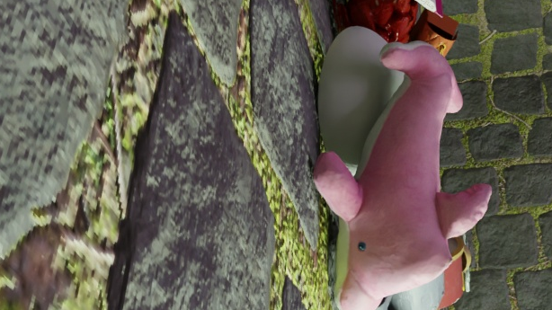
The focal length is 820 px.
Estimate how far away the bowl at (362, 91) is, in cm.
81.5
